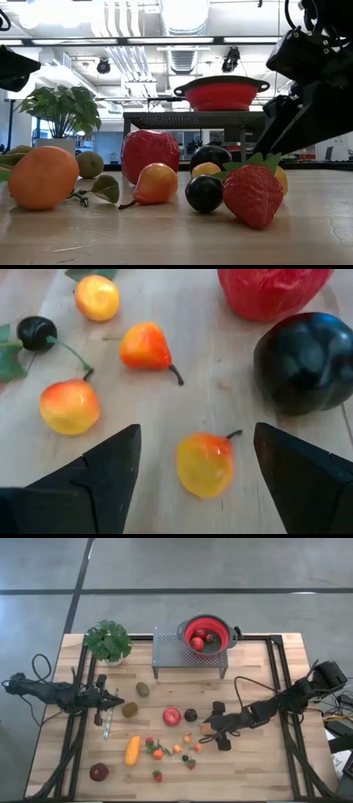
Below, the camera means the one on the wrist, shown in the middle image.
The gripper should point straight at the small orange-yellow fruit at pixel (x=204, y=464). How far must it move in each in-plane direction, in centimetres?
Shift it 0.1 cm right and 1.5 cm down.

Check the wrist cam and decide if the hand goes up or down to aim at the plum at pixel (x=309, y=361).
I'd say up.

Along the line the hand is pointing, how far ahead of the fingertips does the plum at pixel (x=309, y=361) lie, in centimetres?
Roughly 2.6 cm.

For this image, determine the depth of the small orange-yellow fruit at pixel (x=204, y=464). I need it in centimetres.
11.6 cm from the camera.

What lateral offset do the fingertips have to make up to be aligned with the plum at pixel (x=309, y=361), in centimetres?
That's 5.4 cm right.

